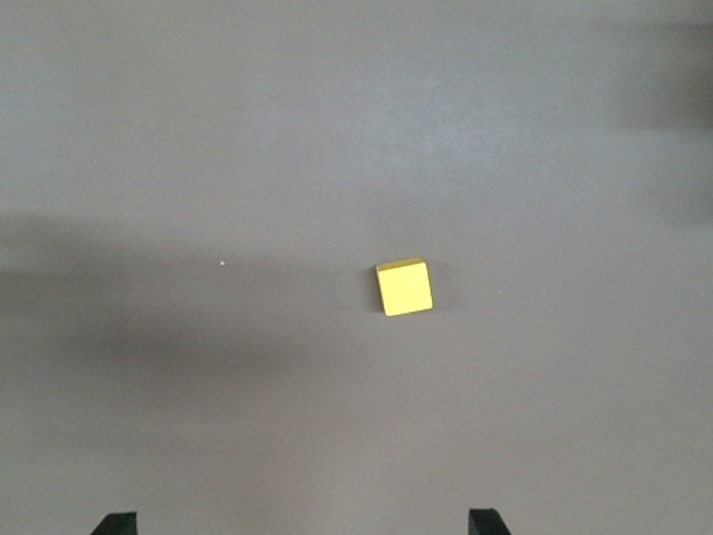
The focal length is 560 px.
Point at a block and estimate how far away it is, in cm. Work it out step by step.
Pixel: (405, 287)
Edge pixels: (399, 261), (409, 314)
Size in the image = sqrt((409 - 399)**2 + (314 - 261)**2) = 54 px
Physical size ~ 5.5 cm
Depth = focal length * physical size / size in the image = 560 * 5.5 / 54 = 57.0 cm
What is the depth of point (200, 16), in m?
0.564
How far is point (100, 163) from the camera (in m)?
0.598
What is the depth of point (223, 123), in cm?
58.8
